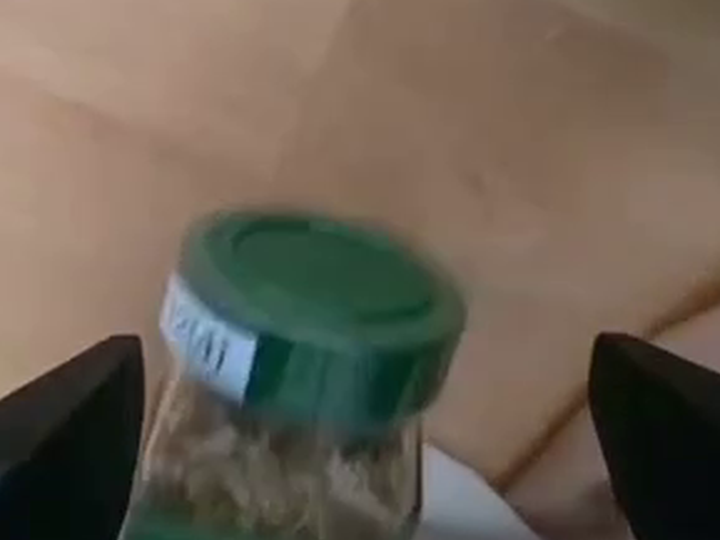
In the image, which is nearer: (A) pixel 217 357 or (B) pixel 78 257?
(A) pixel 217 357

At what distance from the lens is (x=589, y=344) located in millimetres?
155

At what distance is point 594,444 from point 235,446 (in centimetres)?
7.6

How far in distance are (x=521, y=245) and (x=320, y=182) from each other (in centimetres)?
3.8

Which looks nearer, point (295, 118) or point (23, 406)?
point (23, 406)

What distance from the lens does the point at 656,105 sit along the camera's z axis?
0.445 feet

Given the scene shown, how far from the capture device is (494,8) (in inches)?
5.05

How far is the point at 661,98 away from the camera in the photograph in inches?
5.32

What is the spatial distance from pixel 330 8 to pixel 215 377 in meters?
0.062

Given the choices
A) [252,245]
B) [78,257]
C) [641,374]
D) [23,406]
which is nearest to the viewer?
[23,406]

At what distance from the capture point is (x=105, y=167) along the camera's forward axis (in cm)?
13.8

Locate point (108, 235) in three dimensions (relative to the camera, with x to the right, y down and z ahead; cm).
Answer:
(-4.6, -0.6, 14.3)

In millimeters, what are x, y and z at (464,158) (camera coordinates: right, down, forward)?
(18, -19, 139)

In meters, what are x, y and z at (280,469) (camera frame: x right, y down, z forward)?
(-0.011, 0.027, 0.112)

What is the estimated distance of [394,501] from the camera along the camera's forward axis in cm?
11.7

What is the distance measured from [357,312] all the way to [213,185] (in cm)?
4.3

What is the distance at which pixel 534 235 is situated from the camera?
0.477 feet

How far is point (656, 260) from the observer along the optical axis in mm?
148

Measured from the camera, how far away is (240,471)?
4.43 inches

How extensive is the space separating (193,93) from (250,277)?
0.038m

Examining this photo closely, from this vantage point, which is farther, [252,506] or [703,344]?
[703,344]

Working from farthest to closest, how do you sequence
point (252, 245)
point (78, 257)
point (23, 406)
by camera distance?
point (78, 257)
point (252, 245)
point (23, 406)
